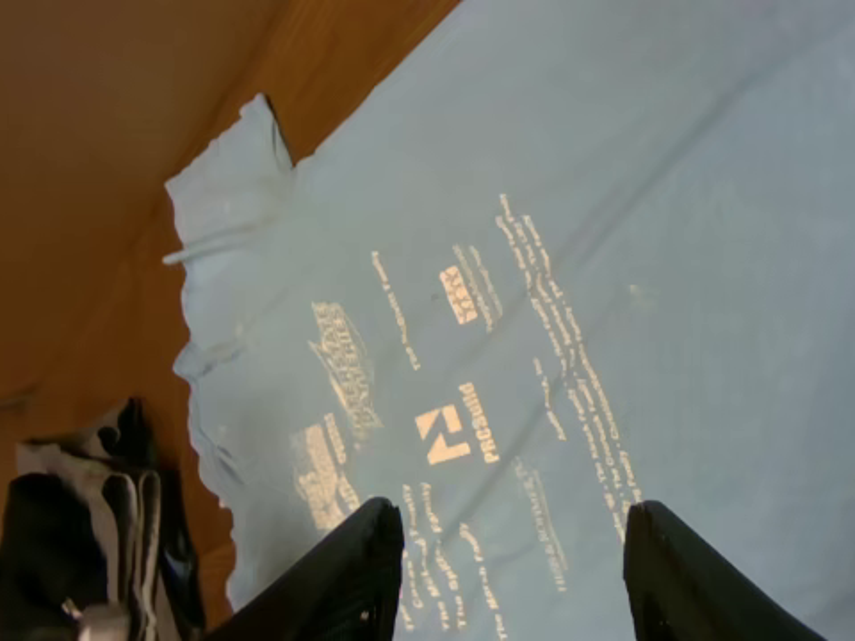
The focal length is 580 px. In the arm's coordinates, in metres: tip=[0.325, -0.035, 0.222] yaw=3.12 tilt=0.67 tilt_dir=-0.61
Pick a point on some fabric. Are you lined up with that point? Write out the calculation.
Fabric: pixel (665, 264)
Spot straight below the gripper: (770, 362)
Gap right in the image ≈ -0.055 m
Gap up in the image ≈ 0.049 m
Image right, in the arm's axes = (cos(yaw), sin(yaw)) = (cos(3.12), sin(3.12)) = (-1.000, 0.022)
Image up, in the arm's axes = (-sin(yaw), cos(yaw)) = (-0.022, -1.000)
Move = gap right × image right + gap up × image up = -0.055 × (-1.000, 0.022) + 0.049 × (-0.022, -1.000) = (0.054, -0.050) m
Goal = tip + move = (0.325, -0.035) + (0.054, -0.050) = (0.379, -0.085) m
Distance to move = √(0.054² + (-0.050)²) = 0.074 m
Lined up (within 0.02 m)? 0.074 ≥ 0.02, so no
